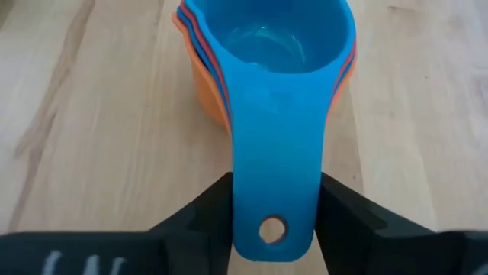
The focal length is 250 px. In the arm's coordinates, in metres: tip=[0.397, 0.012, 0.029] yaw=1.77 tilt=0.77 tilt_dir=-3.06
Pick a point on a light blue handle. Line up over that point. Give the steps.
Light blue handle: pixel (275, 190)
Going straight down, the gripper lands at: (268, 180)
Gap right in the picture ~ -0.003 m
Gap up in the picture ~ -0.009 m
Picture right, in the arm's axes = (cos(yaw), sin(yaw)) = (cos(1.77), sin(1.77)) = (-0.198, 0.980)
Picture up, in the arm's axes = (-sin(yaw), cos(yaw)) = (-0.980, -0.198)
Move = gap right * picture right + gap up * picture up = -0.003 * (-0.198, 0.980) + (-0.009) * (-0.980, -0.198) = (0.009, -0.001) m
Goal = tip + move = (0.397, 0.012) + (0.009, -0.001) = (0.406, 0.011) m
Length of the move = sqrt(0.009**2 + (-0.001)**2) = 0.009 m
Lined up before the move (within 0.02 m)? 0.009 < 0.02, so yes
